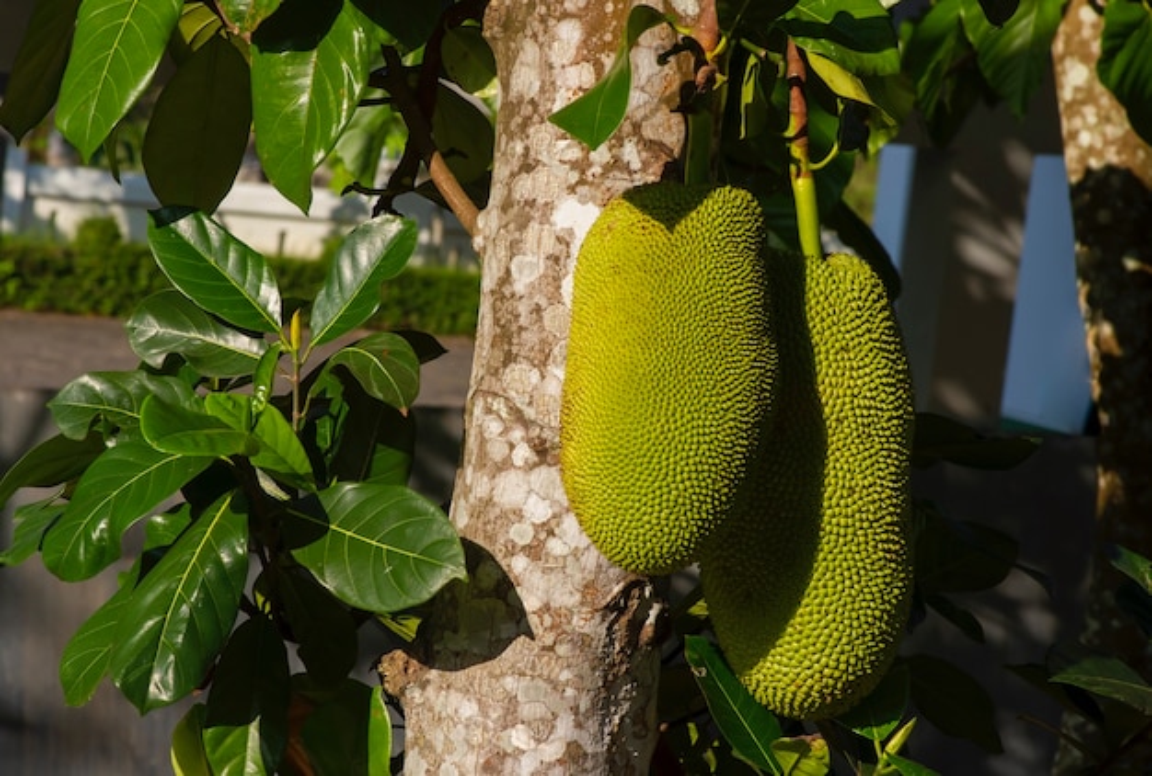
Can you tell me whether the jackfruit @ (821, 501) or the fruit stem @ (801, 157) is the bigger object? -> jackfruit
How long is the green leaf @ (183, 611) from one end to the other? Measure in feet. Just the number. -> 0.6
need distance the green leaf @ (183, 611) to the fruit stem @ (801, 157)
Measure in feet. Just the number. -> 1.9
